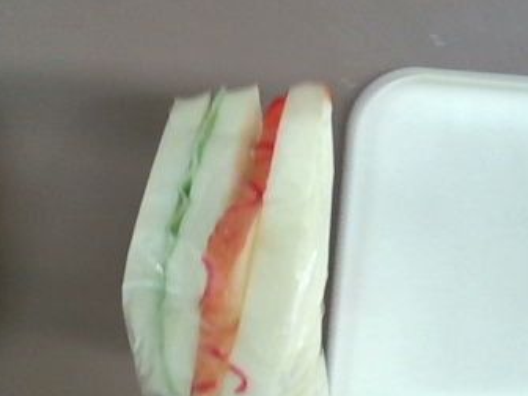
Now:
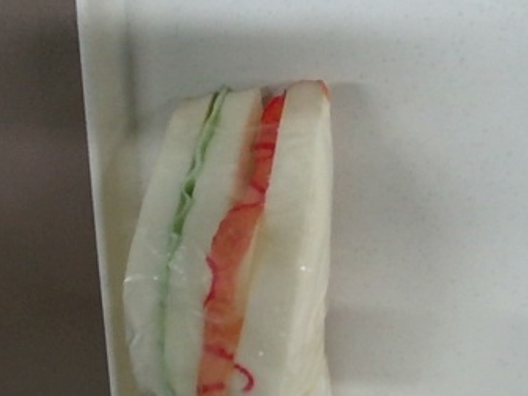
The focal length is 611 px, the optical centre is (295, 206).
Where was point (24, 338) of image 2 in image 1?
hidden
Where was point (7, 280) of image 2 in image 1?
hidden
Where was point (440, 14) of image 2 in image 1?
out of view
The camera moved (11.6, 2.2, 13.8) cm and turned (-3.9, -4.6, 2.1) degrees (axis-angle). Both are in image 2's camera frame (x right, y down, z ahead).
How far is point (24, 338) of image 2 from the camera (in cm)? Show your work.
In image 1: hidden, so can't triangulate
Depth by eye ≈ 22.8 cm
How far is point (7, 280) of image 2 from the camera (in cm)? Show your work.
In image 1: hidden, so can't triangulate
Depth by eye ≈ 22.1 cm
